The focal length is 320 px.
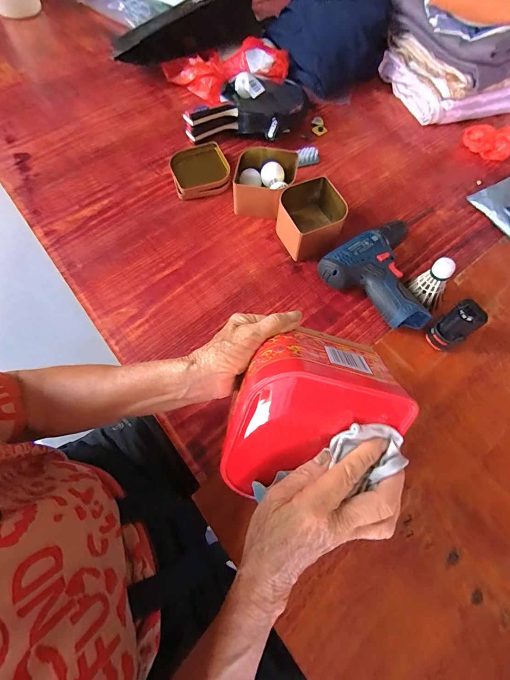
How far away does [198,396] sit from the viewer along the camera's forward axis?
0.30m

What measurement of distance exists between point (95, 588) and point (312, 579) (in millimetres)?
210

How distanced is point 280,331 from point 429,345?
10.82 inches

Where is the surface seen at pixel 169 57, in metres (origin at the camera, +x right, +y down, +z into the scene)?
(-0.187, -0.620, 0.697)

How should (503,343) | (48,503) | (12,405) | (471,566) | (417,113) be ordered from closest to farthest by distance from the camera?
(48,503)
(12,405)
(471,566)
(503,343)
(417,113)

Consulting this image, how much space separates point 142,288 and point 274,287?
20.4cm

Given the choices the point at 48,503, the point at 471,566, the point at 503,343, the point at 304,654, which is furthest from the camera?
the point at 503,343

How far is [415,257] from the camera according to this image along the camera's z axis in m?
0.52

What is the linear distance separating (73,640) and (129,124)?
30.44 inches

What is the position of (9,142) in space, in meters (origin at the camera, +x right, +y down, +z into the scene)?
(-0.471, -0.381, 0.617)

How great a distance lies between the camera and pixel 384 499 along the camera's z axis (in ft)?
0.77

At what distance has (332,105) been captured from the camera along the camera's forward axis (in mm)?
680

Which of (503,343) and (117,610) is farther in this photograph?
(503,343)

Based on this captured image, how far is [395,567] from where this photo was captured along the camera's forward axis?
0.33 m

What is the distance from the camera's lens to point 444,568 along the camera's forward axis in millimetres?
335

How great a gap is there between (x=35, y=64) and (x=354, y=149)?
729mm

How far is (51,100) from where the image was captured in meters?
0.66

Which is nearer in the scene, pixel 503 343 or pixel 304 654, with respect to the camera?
pixel 304 654

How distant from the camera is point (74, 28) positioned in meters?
0.81

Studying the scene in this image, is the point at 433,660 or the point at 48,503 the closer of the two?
the point at 48,503

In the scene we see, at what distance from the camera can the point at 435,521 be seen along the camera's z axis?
1.169ft

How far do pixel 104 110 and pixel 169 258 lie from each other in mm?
416

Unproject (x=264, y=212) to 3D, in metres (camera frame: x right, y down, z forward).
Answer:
(0.017, -0.218, 0.539)
